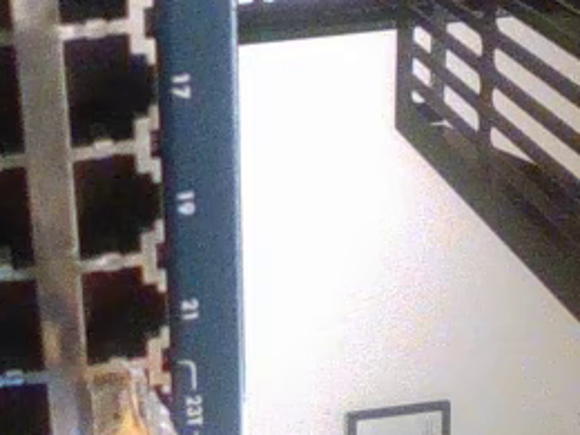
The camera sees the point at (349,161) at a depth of 4.0 metres.
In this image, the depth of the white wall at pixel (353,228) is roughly 4.1 metres.
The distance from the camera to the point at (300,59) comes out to 3.8 metres.
